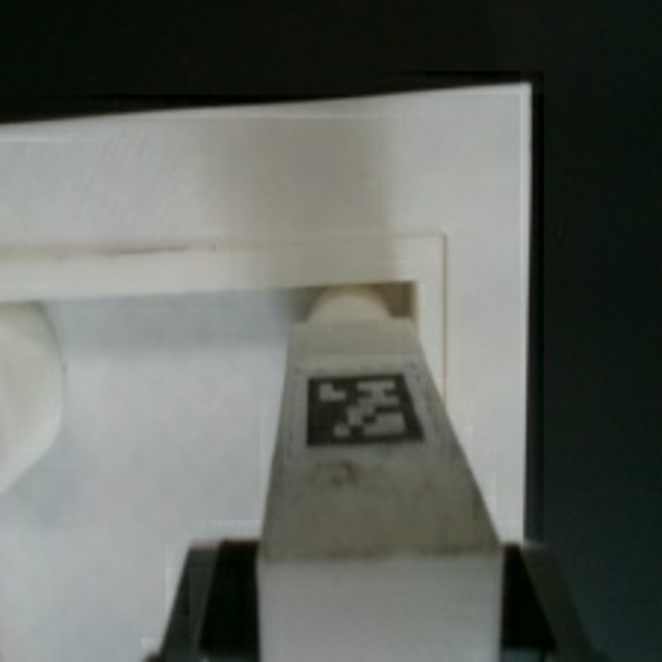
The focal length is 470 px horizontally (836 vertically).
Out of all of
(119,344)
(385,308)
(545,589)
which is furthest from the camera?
(119,344)

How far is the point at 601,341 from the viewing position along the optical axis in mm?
147

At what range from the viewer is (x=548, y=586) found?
0.255ft

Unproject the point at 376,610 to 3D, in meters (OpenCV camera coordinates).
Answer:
(0.005, 0.021, 0.060)

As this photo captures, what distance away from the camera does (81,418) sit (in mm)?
161

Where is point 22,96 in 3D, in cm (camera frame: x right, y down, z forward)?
(-10.2, -4.2, 15.1)

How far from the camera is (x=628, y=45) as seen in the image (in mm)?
136

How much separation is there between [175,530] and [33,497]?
0.05 m

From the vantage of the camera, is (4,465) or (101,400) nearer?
(4,465)

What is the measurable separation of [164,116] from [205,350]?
0.158 ft

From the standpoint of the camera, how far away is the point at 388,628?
0.200ft

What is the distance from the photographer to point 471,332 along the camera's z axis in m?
0.12

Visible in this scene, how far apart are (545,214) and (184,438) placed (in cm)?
12.4

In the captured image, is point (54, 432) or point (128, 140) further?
point (54, 432)

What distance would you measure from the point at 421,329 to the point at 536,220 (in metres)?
0.05

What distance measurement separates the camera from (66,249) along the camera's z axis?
5.09 inches

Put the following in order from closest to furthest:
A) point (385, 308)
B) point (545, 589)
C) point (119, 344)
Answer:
point (545, 589)
point (385, 308)
point (119, 344)

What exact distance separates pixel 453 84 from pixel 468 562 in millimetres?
101

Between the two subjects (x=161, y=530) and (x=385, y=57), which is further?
(x=161, y=530)

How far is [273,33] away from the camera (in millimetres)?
143

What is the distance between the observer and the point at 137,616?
0.17 m

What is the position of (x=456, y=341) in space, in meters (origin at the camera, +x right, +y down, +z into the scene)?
(0.032, 0.002, 0.123)

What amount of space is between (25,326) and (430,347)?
12.4 centimetres
